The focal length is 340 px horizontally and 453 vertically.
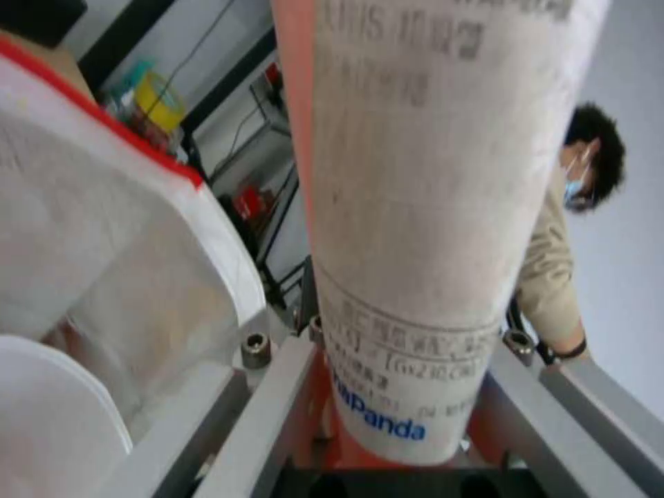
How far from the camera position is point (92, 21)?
2.535 ft

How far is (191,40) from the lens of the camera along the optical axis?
100.7cm

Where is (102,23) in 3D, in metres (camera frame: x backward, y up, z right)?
(-0.787, 0.395, -0.543)

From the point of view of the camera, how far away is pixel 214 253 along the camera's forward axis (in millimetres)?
283

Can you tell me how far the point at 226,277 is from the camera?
0.953 ft

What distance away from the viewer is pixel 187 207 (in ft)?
0.874

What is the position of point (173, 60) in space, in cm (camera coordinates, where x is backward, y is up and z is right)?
(-102.3, 42.7, -48.3)

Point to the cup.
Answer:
[422,207]

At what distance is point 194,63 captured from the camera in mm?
1104

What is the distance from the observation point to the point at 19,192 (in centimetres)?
22.1

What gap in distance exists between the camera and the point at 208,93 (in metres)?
1.272
